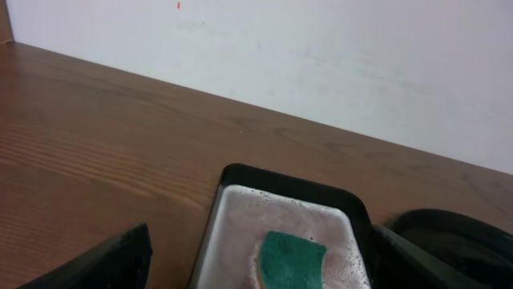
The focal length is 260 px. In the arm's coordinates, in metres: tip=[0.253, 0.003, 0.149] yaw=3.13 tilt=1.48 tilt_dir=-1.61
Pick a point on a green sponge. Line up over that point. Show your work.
Green sponge: at (291, 257)
Going straight down, the gripper lands: below the image
Offset right in the image ≈ 0.067 m
Offset up in the image ≈ 0.091 m
Image right, in the arm's axes = (cos(yaw), sin(yaw)) = (cos(3.13), sin(3.13)) = (-1.000, 0.012)
Image up, in the arm's axes = (-sin(yaw), cos(yaw)) = (-0.012, -1.000)
Move = offset right × image right + offset up × image up = 0.067 × (-1.000, 0.012) + 0.091 × (-0.012, -1.000) = (-0.068, -0.090) m
Goal = tip + move = (0.253, 0.003) + (-0.068, -0.090) = (0.185, -0.087) m
Length of the move = √((-0.068)² + (-0.090)²) = 0.113 m
Lined up before moving (within 0.02 m)? 0.113 ≥ 0.02, so no
